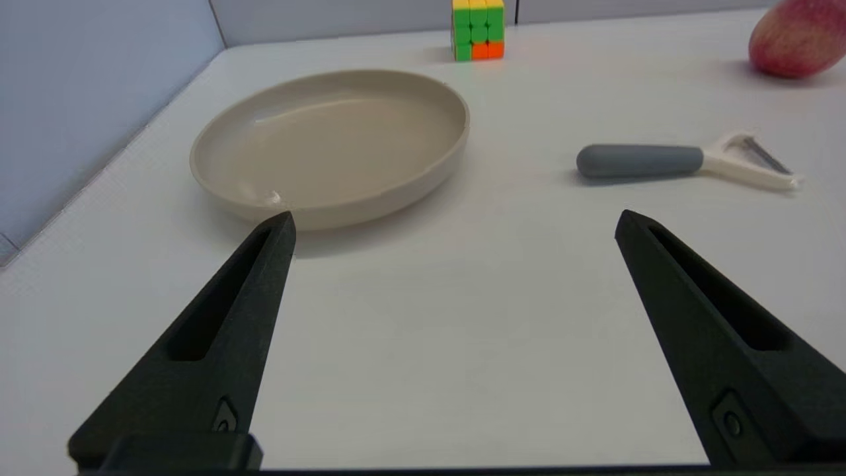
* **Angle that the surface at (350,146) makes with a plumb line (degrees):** 88°
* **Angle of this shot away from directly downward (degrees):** 48°
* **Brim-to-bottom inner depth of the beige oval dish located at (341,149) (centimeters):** 3cm
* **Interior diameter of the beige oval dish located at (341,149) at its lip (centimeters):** 20cm
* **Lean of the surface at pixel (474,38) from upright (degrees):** 1°
